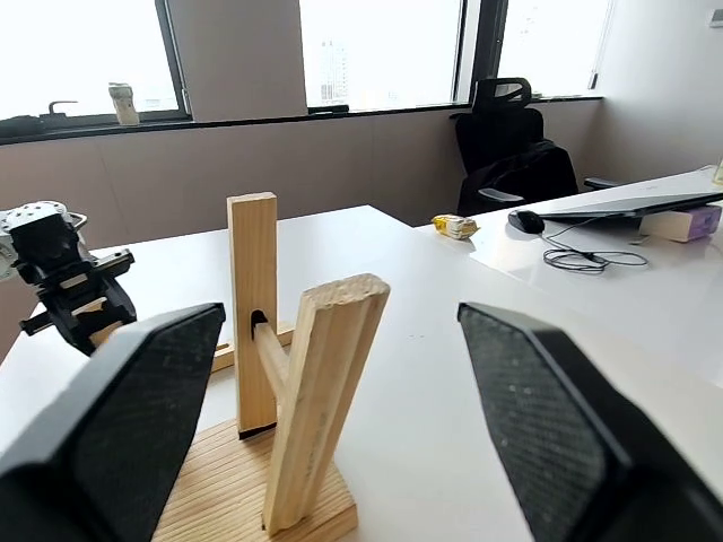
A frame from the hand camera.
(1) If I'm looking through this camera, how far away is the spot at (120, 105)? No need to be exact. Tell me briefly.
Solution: 1.2 m, roughly.
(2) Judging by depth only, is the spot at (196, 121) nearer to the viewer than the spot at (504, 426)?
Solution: no
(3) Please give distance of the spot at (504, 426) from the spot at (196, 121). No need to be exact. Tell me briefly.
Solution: They're about 1.5 m apart.
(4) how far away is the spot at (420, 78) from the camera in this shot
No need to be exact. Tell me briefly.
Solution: The camera is 1.7 m from the spot at (420, 78).
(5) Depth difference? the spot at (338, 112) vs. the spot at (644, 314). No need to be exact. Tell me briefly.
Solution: by 1.0 m
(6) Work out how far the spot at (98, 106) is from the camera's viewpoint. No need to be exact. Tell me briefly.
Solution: 1.3 m, roughly.
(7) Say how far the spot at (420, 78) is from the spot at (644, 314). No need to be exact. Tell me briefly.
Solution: ~1.6 m
